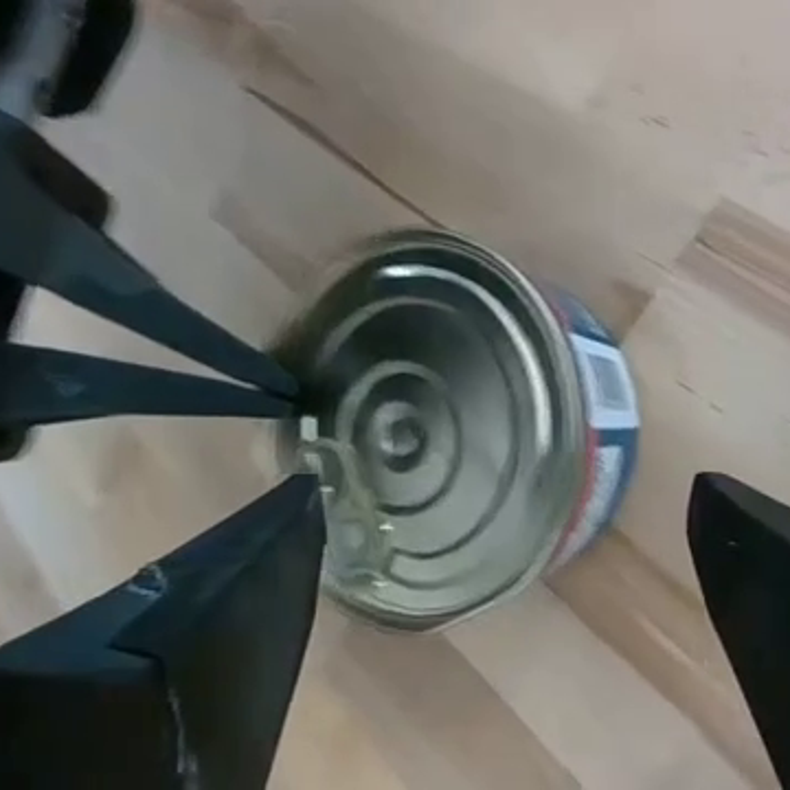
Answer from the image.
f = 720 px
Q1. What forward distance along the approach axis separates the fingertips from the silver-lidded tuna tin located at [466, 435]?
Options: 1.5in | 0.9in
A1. 1.5in

